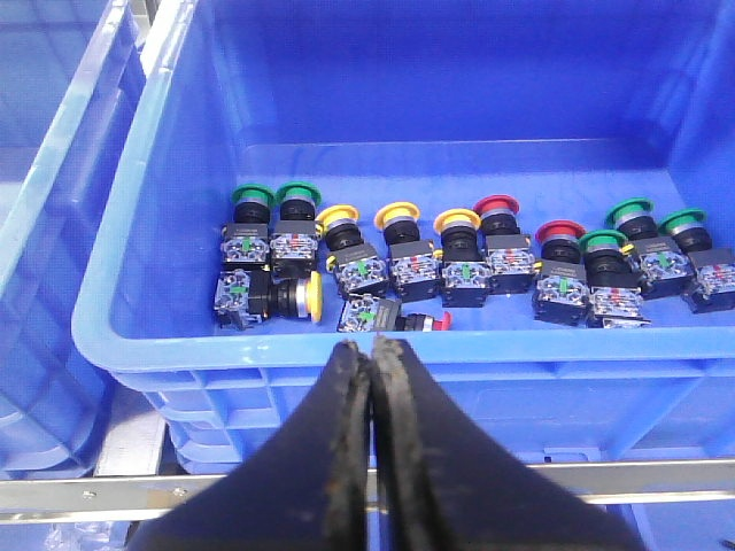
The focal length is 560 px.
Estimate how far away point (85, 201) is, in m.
0.32
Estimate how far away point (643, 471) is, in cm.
34.8
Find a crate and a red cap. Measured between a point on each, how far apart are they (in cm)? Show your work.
Crate: pixel (575, 108), depth ~ 52.5 cm
Red cap: pixel (570, 229), depth ~ 44.7 cm
Gap in the image plane ~ 11.9 cm
Depth gap = 52.5 - 44.7 = 7.8 cm
Straight-line distance = sqrt(gap in the image plane**2 + depth gap**2) = sqrt(11.9**2 + 7.8**2) = 14.2 cm
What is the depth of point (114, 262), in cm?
26.5
